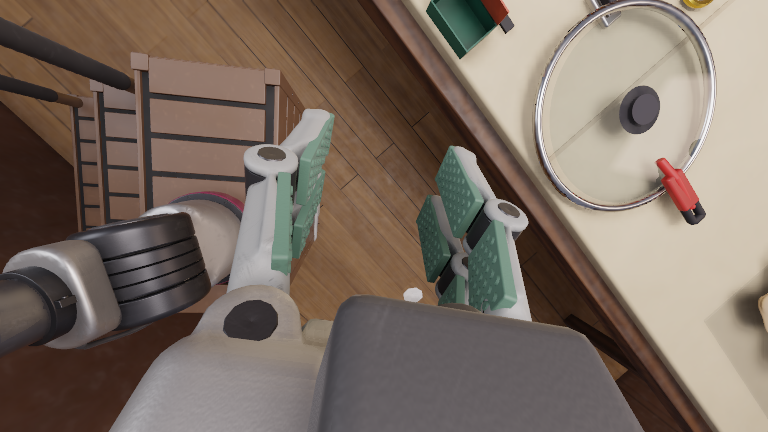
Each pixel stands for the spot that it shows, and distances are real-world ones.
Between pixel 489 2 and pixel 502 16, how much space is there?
43mm

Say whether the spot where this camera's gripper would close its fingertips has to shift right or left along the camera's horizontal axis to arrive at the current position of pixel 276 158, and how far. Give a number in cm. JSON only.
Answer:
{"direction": "left", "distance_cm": 3.1}

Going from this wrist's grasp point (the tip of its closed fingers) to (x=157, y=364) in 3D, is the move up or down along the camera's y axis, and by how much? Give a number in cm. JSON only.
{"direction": "down", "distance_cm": 3.3}

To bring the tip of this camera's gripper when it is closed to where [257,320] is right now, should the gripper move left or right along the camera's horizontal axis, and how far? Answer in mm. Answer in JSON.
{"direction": "left", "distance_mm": 19}

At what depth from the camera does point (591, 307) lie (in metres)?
0.928

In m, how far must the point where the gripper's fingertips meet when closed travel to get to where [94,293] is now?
0.347

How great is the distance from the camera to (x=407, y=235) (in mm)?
1504

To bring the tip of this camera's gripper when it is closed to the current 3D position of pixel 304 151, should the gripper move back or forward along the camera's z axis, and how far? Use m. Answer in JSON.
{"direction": "back", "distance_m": 0.040}

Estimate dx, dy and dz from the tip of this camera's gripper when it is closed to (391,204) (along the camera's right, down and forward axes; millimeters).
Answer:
(41, -48, 1335)

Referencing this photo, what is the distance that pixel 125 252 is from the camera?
318mm

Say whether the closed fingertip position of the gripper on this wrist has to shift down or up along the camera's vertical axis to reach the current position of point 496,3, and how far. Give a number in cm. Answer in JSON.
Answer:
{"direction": "up", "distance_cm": 40.7}

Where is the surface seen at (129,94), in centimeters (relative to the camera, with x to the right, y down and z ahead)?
(-64.5, -30.8, 71.2)

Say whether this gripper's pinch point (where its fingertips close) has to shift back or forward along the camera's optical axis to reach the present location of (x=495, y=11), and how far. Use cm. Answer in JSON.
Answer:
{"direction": "forward", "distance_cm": 44.7}

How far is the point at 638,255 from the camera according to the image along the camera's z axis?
795 millimetres

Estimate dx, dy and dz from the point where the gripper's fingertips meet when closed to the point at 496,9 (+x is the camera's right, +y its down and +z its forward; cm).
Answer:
(23.1, -40.8, 43.7)

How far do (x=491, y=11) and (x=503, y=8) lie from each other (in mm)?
67

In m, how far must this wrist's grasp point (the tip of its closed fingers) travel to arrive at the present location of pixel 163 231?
0.340

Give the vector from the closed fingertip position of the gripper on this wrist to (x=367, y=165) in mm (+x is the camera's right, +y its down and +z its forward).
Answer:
(-82, -245, 1292)

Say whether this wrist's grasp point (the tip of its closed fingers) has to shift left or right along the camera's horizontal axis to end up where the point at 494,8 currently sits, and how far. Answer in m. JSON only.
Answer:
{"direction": "right", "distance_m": 0.229}

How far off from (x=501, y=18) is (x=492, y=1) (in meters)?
0.037
